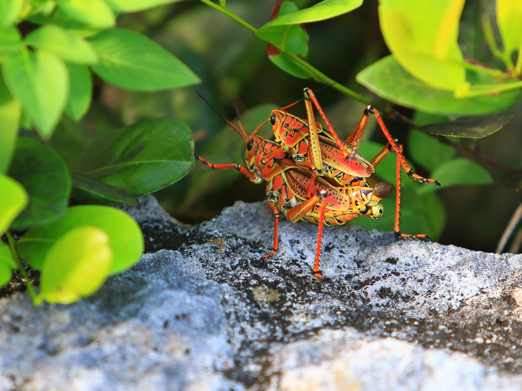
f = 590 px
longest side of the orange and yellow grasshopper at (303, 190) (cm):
8
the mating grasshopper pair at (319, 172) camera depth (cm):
25
